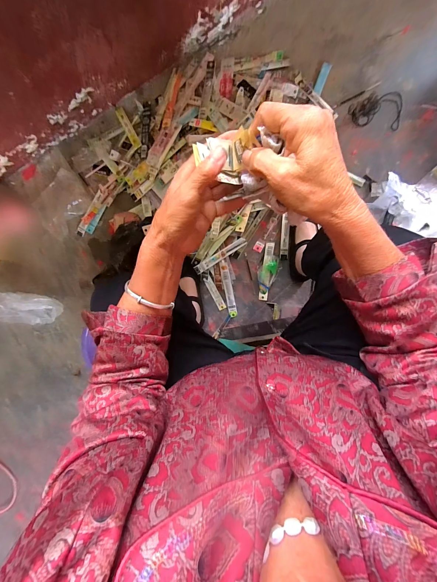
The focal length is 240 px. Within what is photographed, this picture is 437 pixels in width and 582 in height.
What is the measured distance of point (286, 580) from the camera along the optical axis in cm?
12.6

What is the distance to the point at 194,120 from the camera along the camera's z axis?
0.642 meters

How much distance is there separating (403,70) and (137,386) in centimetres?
98.6

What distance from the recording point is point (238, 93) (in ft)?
2.116

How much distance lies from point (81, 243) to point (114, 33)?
543 mm

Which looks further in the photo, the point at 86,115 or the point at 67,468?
the point at 86,115

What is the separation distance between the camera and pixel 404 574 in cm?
10.4

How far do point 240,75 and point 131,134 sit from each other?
0.351 m

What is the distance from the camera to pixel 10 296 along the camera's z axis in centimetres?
76.1

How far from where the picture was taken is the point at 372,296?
23.6 centimetres

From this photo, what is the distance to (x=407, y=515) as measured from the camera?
118 millimetres

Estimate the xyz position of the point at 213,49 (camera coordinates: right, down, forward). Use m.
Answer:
(-0.013, -0.700, 0.691)

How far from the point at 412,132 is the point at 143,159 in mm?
754

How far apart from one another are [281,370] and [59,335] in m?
0.852

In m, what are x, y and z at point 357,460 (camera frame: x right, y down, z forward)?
(0.098, 0.120, 0.169)

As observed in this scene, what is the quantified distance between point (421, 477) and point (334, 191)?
200mm

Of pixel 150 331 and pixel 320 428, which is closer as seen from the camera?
pixel 320 428

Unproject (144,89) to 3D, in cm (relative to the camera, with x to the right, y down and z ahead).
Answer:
(-22.4, -60.8, 71.9)

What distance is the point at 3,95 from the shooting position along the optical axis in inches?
22.07

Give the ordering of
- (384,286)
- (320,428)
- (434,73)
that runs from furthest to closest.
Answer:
(434,73), (384,286), (320,428)

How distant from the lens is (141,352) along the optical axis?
281mm

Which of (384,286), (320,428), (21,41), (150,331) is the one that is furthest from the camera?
(21,41)
